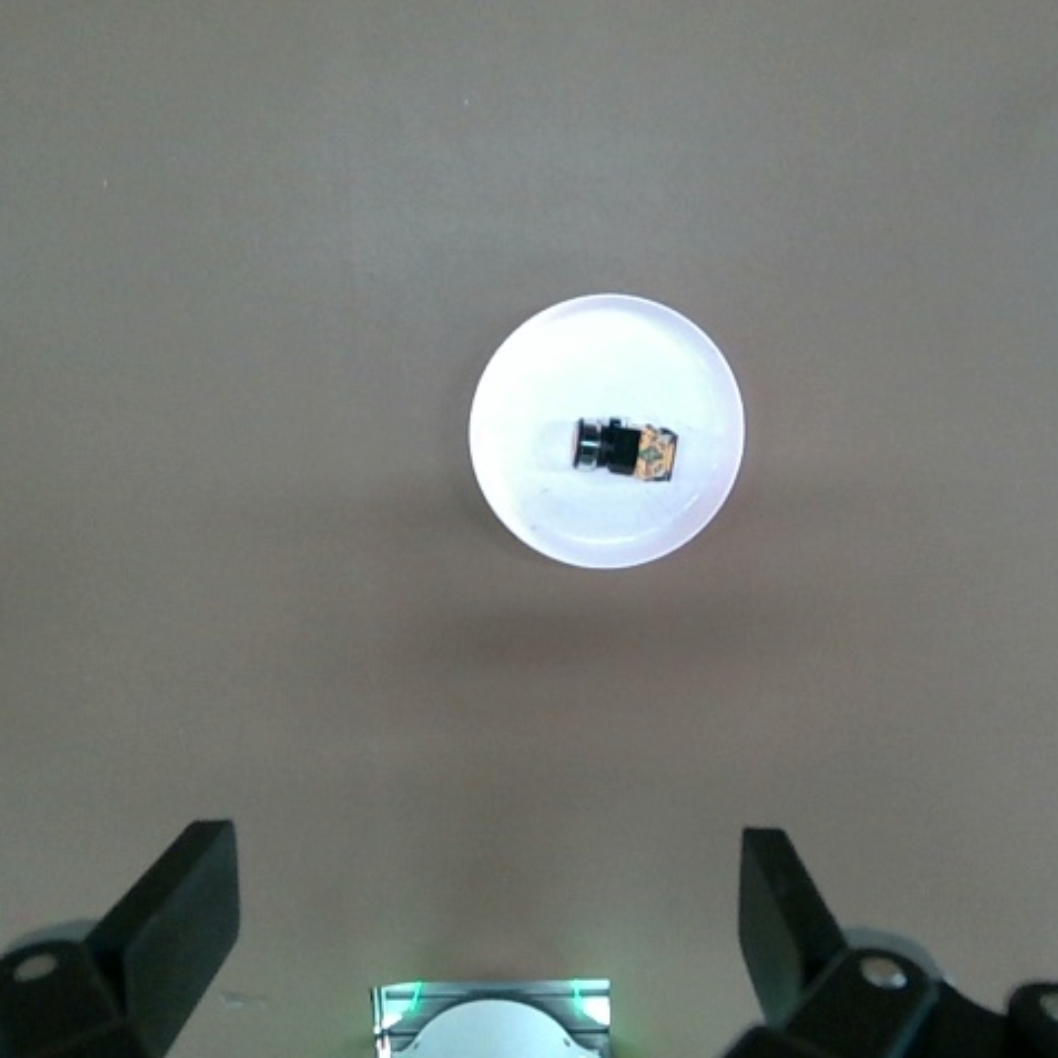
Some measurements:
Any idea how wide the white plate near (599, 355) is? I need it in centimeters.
18.5
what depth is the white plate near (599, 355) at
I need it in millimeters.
580
